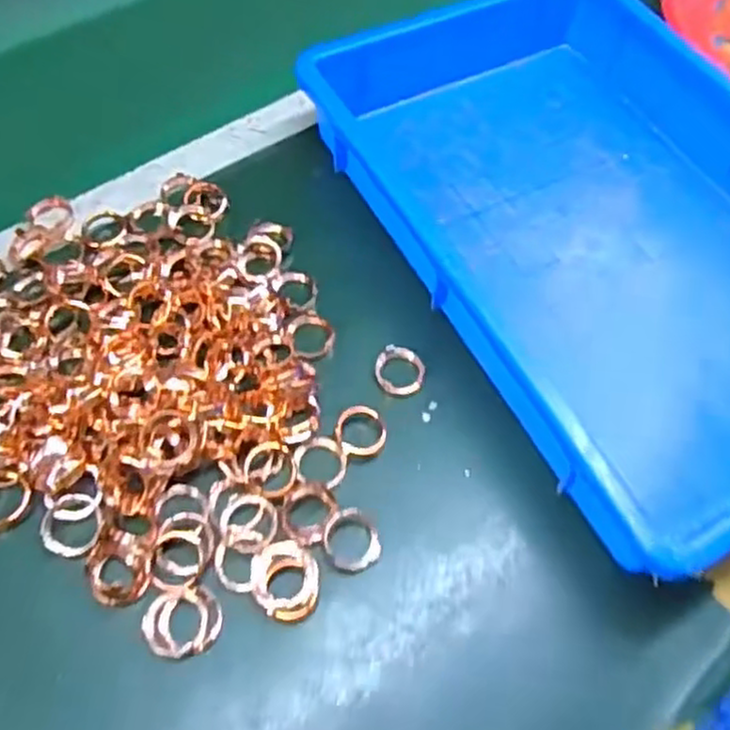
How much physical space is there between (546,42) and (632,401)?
0.969 feet

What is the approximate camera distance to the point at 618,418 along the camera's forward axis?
405 millimetres

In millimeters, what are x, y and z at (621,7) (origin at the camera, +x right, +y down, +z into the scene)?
(182, -255, 498)

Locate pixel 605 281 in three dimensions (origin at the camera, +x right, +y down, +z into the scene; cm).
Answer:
(14.9, -5.3, 44.7)

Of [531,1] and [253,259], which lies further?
[531,1]

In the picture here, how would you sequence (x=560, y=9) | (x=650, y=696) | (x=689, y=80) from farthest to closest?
(x=560, y=9) → (x=689, y=80) → (x=650, y=696)

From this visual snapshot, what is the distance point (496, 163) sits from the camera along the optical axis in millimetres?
495

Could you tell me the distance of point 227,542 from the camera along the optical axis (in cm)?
36.7

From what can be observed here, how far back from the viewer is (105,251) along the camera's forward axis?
44.0cm

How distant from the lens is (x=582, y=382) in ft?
1.362

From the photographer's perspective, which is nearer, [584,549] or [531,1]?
[584,549]

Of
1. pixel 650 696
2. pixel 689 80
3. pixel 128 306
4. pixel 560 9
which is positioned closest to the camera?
pixel 650 696

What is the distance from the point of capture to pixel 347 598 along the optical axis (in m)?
0.369

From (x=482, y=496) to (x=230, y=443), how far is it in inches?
5.26

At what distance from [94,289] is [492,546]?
0.270 metres

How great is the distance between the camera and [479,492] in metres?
0.390

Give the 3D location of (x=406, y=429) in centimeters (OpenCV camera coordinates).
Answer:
(2.3, 3.4, 40.7)

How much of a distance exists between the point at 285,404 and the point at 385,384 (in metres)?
0.061

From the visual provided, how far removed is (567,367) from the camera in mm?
419

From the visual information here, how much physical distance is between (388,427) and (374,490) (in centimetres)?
3.6

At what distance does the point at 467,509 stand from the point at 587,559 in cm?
6.3

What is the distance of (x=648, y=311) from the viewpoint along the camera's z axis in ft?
1.424
